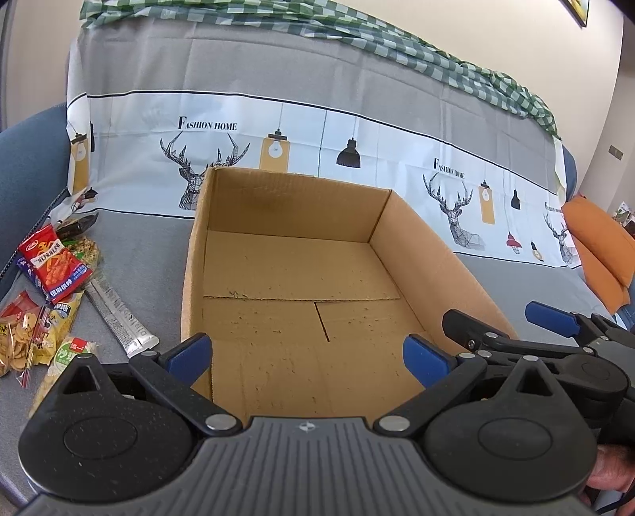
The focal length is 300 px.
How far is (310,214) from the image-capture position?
0.45 metres

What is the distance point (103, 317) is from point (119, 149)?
1.332 ft

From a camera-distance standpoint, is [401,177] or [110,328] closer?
[110,328]

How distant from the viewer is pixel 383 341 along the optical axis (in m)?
0.34

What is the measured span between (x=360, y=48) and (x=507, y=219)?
65.8 cm

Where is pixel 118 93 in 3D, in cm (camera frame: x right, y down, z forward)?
(-39.8, -36.2, 44.3)

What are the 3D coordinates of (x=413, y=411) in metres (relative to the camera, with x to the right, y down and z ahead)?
(0.026, 0.036, 0.063)

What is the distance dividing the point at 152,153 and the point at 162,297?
1.151ft

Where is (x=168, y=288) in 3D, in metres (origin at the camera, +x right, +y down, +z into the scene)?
(-0.180, 0.029, 0.349)

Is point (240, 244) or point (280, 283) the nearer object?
point (280, 283)

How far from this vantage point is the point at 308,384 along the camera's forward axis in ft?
0.89

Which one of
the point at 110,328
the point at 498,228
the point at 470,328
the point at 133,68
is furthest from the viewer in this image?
the point at 498,228

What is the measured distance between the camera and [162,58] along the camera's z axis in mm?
444

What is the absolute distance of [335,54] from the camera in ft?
1.77

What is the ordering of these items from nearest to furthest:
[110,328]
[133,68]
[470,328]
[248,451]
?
[248,451], [470,328], [110,328], [133,68]

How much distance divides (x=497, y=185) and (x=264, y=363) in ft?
2.86

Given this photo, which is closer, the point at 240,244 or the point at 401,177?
the point at 240,244

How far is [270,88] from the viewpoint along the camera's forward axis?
0.55 m

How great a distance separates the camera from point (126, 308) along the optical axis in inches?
11.72

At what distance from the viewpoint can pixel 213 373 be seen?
25.7cm

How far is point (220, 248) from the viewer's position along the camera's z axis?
396 mm

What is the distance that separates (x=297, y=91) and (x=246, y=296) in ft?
1.54

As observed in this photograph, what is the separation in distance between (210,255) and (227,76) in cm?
40.7
